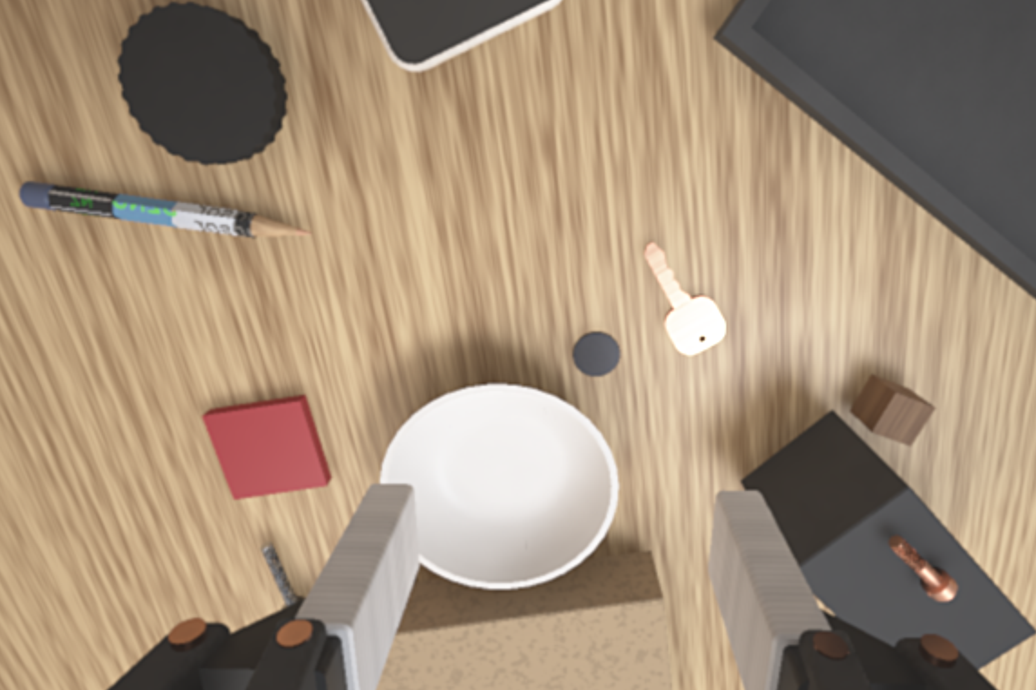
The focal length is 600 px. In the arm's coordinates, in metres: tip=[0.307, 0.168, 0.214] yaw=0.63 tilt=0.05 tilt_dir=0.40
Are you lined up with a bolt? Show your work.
Bolt: at (926, 573)
Spot straight below the gripper: (551, 309)
Error right in the picture: about 0.146 m
Error up in the picture: about -0.084 m
Picture right, in the arm's axes = (cos(yaw), sin(yaw)) = (cos(0.63), sin(0.63)) = (0.808, 0.589)
Picture up, in the arm's axes = (-sin(yaw), cos(yaw)) = (-0.589, 0.808)
Move = error right * picture right + error up * picture up = 0.146 * (0.808, 0.589) + (-0.084) * (-0.589, 0.808) = (0.167, 0.018) m
Goal = tip + move = (0.307, 0.168) + (0.167, 0.018) = (0.474, 0.186) m
Distance to move = sqrt(0.167^2 + 0.018^2) = 0.168 m
Lined up (within 0.02 m)? 0.168 >= 0.02, so no
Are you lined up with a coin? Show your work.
Coin: at (596, 354)
Spot straight below the gripper: (551, 309)
Error right in the picture: about 0.020 m
Error up in the picture: about -0.021 m
Picture right, in the arm's axes = (cos(yaw), sin(yaw)) = (cos(0.63), sin(0.63)) = (0.808, 0.589)
Picture up, in the arm's axes = (-sin(yaw), cos(yaw)) = (-0.589, 0.808)
Move = error right * picture right + error up * picture up = 0.020 * (0.808, 0.589) + (-0.021) * (-0.589, 0.808) = (0.029, -0.005) m
Goal = tip + move = (0.307, 0.168) + (0.029, -0.005) = (0.336, 0.163) m
Distance to move = sqrt(0.029^2 + (-0.005)^2) = 0.029 m
Lined up (within 0.02 m)? 0.029 >= 0.02, so no
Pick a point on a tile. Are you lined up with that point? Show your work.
Tile: at (268, 446)
Spot straight below the gripper: (551, 309)
Error right in the picture: about -0.132 m
Error up in the picture: about -0.065 m
Picture right, in the arm's axes = (cos(yaw), sin(yaw)) = (cos(0.63), sin(0.63)) = (0.808, 0.589)
Picture up, in the arm's axes = (-sin(yaw), cos(yaw)) = (-0.589, 0.808)
Move = error right * picture right + error up * picture up = -0.132 * (0.808, 0.589) + (-0.065) * (-0.589, 0.808) = (-0.068, -0.130) m
Goal = tip + move = (0.307, 0.168) + (-0.068, -0.130) = (0.239, 0.038) m
Distance to move = sqrt((-0.068)^2 + (-0.130)^2) = 0.147 m
Lined up (within 0.02 m)? 0.147 >= 0.02, so no
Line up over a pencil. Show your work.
Pencil: at (151, 210)
Spot straight below the gripper: (551, 309)
Error right in the picture: about -0.161 m
Error up in the picture: about 0.043 m
Picture right, in the arm's axes = (cos(yaw), sin(yaw)) = (cos(0.63), sin(0.63)) = (0.808, 0.589)
Picture up, in the arm's axes = (-sin(yaw), cos(yaw)) = (-0.589, 0.808)
Move = error right * picture right + error up * picture up = -0.161 * (0.808, 0.589) + 0.043 * (-0.589, 0.808) = (-0.155, -0.060) m
Goal = tip + move = (0.307, 0.168) + (-0.155, -0.060) = (0.152, 0.108) m
Distance to move = sqrt((-0.155)^2 + (-0.060)^2) = 0.166 m
Lined up before the move (within 0.02 m)? 0.166 >= 0.02, so no
